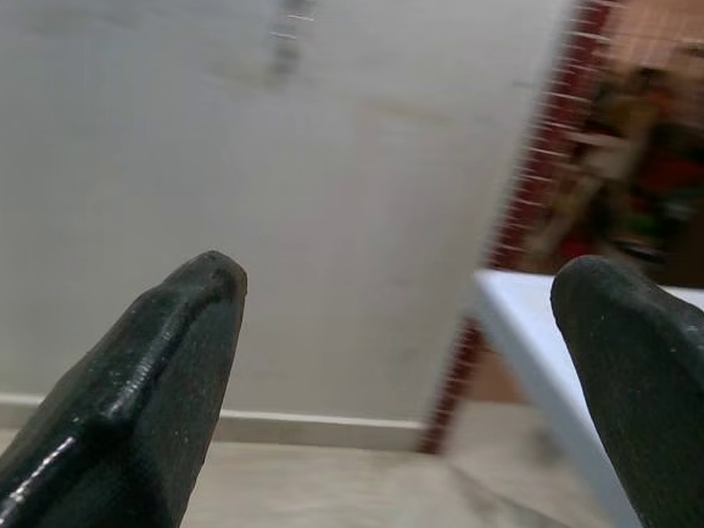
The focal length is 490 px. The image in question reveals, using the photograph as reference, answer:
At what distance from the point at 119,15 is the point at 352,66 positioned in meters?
0.389

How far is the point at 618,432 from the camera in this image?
81mm

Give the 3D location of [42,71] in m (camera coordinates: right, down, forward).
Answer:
(-0.518, -0.323, 0.812)

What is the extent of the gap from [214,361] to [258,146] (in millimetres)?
835

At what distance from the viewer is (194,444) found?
0.077 metres

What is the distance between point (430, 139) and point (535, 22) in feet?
0.876

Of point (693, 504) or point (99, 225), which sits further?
point (99, 225)

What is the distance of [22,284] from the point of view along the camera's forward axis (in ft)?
3.020

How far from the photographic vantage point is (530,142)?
0.905 m

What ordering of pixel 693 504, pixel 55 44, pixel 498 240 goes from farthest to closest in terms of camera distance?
pixel 498 240 > pixel 55 44 > pixel 693 504

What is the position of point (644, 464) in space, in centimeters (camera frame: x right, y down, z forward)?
(4.4, 3.0, 7.4)

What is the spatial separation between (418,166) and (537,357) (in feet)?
1.844

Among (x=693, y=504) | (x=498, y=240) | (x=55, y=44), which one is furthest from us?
(x=498, y=240)

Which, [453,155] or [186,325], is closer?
[186,325]

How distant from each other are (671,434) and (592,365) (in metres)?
0.020

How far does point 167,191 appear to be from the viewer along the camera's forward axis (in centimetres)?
88.8

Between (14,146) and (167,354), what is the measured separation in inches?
38.26

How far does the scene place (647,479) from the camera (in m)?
0.074

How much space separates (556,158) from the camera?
0.923 m

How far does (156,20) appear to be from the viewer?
0.794 m

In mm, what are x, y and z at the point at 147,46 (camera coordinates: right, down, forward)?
(-340, -362, 805)

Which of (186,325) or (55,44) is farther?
(55,44)

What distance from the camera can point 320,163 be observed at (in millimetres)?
900
